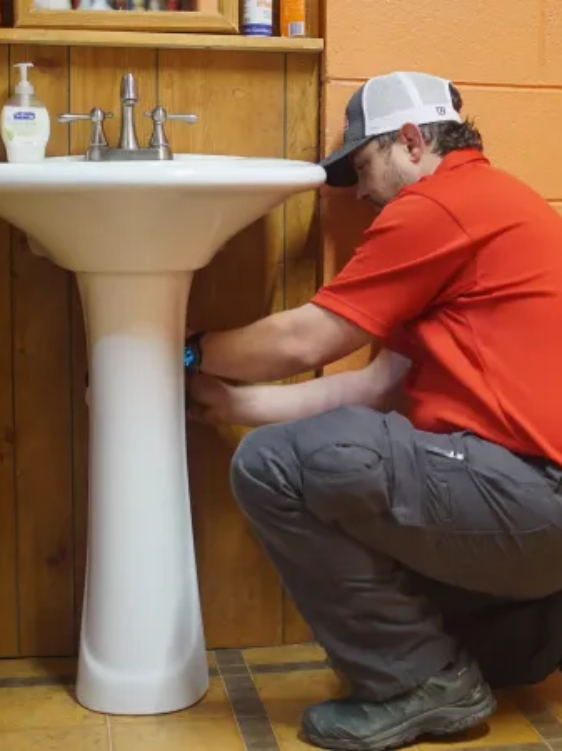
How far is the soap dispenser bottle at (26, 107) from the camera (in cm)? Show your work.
Endpoints: (24, 62), (23, 163)
Actual size ~ 15.6 cm
Size in pixels = sqrt((24 - 23)**2 + (163 - 62)**2) = 101 px
Focal length ~ 1370 px
Depth = focal length * actual size / size in pixels = 1370 * 15.6 / 101 = 211.6 cm
